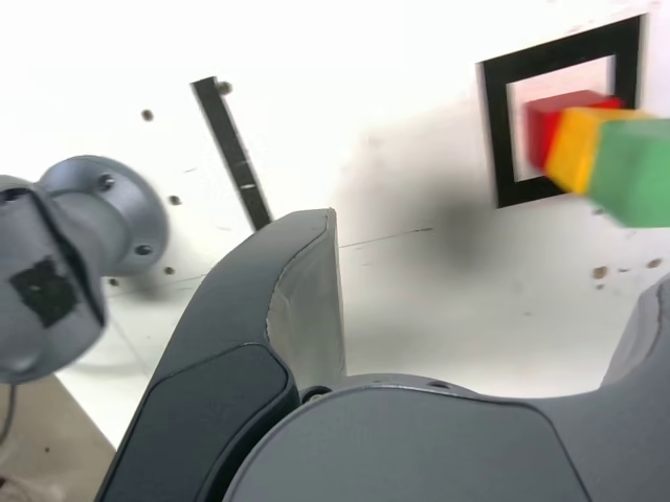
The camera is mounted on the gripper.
How far away from the viewer does the surface at x=179, y=27 sit? -> The surface at x=179, y=27 sits about 267 millimeters away.
ok so the surface at x=615, y=344 and the surface at x=203, y=87, which one is further away from the camera in this shot -> The surface at x=615, y=344, by depth.
depth check: the surface at x=216, y=183 vs the surface at x=366, y=22, which is farther -> The surface at x=216, y=183, I'd say.
From the camera's point of view, is the surface at x=94, y=135 more than 120 millimeters away? Write 1 for yes and 0 for no. -> 1
